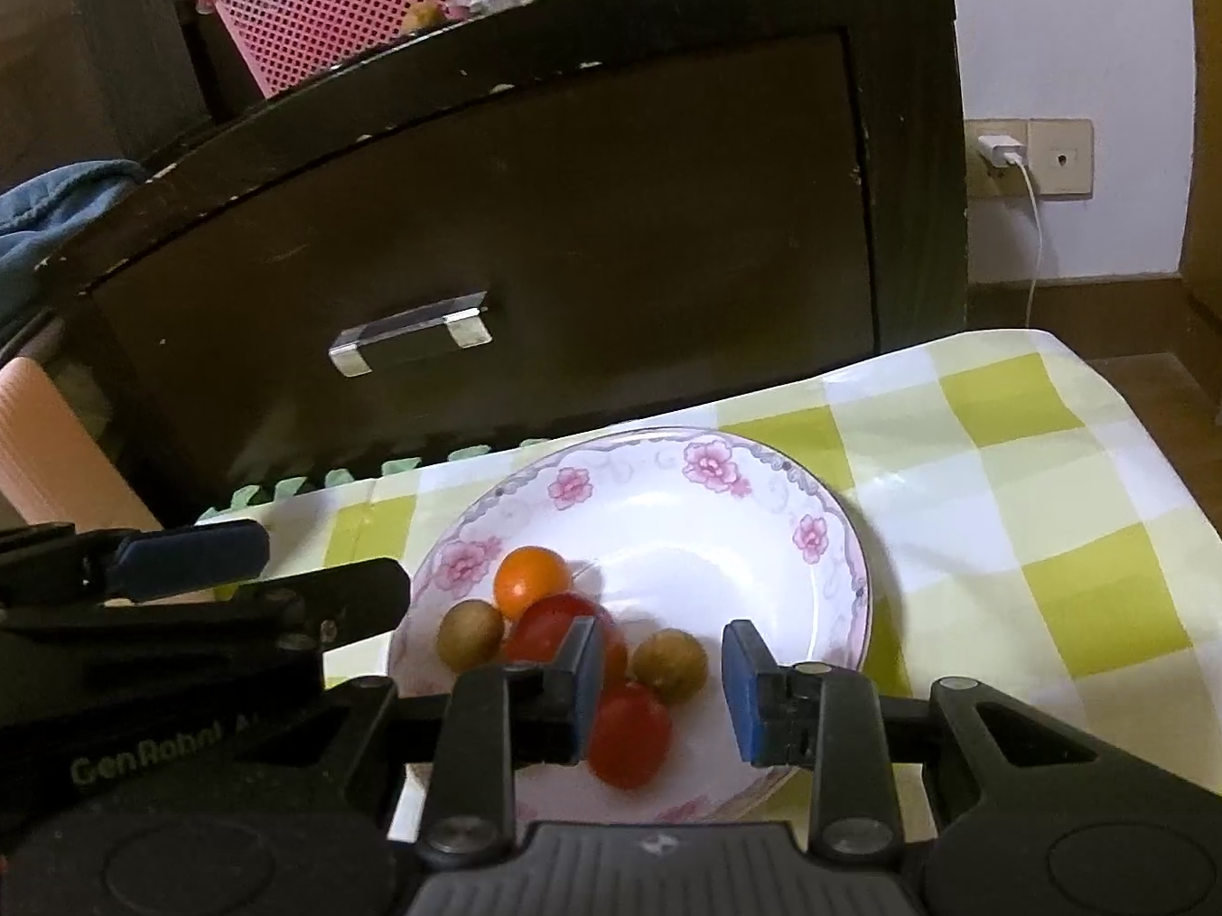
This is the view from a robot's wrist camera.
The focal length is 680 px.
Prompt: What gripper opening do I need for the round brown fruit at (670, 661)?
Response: Approx. 26 millimeters.

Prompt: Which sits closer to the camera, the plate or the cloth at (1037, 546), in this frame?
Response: The cloth.

